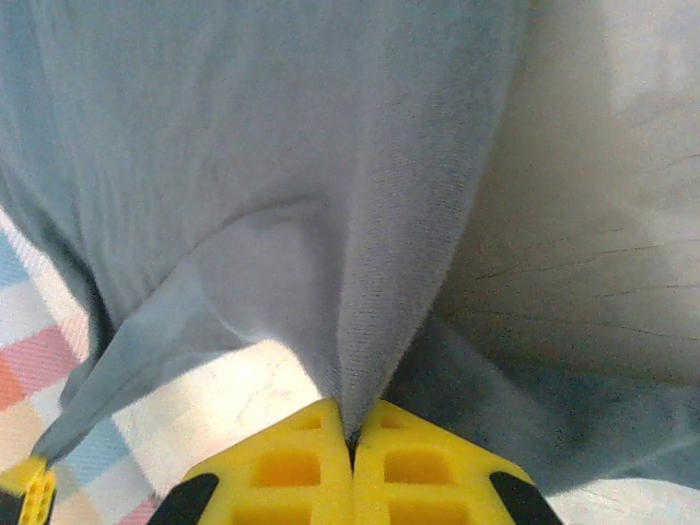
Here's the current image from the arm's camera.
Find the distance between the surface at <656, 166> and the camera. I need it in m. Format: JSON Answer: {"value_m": 0.136}
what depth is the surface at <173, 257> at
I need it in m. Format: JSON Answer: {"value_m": 0.342}
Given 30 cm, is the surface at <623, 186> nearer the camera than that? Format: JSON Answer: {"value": true}
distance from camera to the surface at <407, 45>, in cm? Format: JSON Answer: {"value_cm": 15.7}
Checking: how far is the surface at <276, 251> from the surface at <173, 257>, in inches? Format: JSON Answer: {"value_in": 5.3}
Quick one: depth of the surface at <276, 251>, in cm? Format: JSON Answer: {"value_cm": 24.9}
